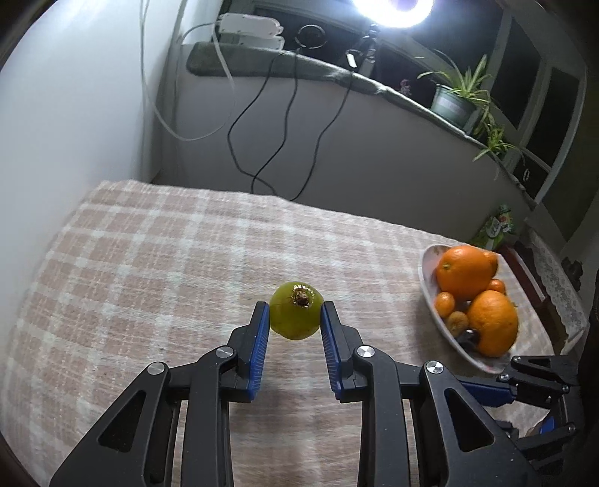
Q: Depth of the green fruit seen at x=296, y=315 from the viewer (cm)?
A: 11.5
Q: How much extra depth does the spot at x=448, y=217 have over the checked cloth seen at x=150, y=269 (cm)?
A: 54.5
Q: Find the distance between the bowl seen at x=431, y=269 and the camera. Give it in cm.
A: 22.9
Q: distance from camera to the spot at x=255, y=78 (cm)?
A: 36.3
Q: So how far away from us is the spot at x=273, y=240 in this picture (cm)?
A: 22.6
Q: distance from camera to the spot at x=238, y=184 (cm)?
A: 52.7
